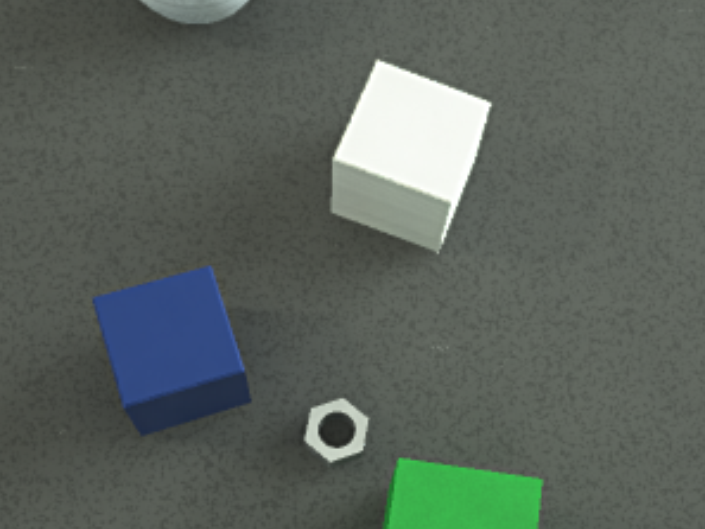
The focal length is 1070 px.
The nut seen at column 335, row 413 has a depth from the camera of 301 mm.
Between the nut seen at column 335, row 413 and the surface at column 81, row 520, the distance is 72 mm.
Relative to the camera, the surface at column 53, row 126 sits at a depth of 339 mm.
The range from the camera to the surface at column 81, row 520 is 294 mm.
The surface at column 41, row 466 has a depth from the camera of 299 mm.
The z-distance from the camera to the surface at column 506, row 373 is 313 mm.
The surface at column 376, row 326 sits 317 mm from the camera.
